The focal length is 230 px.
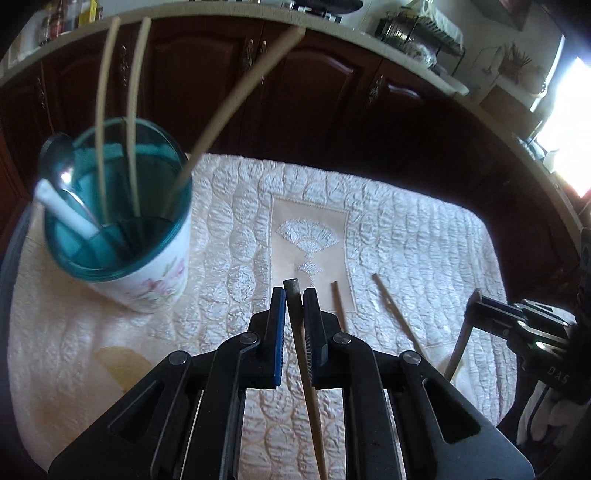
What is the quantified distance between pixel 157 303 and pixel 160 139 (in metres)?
0.133

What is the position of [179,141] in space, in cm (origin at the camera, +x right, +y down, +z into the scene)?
(-40.2, -35.9, 68.6)

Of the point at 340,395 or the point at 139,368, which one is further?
the point at 340,395

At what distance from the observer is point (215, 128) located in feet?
0.356

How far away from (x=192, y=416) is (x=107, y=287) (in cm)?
9.5

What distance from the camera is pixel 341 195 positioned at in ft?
0.951

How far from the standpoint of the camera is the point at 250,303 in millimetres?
223

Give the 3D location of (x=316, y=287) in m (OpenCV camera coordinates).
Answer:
(0.027, 0.051, 0.252)

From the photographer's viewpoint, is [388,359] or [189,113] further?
[189,113]

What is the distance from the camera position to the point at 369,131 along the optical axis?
0.796 meters

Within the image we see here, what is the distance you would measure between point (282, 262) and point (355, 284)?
0.308 feet

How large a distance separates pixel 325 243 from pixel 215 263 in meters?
0.136

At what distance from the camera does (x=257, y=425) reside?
0.501 feet

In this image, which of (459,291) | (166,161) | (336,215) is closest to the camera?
(166,161)

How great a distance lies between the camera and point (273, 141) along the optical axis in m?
0.781

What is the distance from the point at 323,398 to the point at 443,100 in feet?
3.558

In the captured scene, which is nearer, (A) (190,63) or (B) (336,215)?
(B) (336,215)

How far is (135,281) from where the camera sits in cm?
11.1

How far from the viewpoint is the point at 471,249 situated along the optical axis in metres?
0.352

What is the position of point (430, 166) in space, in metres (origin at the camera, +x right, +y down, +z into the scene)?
(0.612, -0.331, 0.830)

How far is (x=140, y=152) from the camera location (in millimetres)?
144

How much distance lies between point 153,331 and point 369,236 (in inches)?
11.27

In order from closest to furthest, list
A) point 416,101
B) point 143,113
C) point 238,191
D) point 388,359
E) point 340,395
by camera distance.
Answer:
point 388,359 → point 340,395 → point 238,191 → point 143,113 → point 416,101
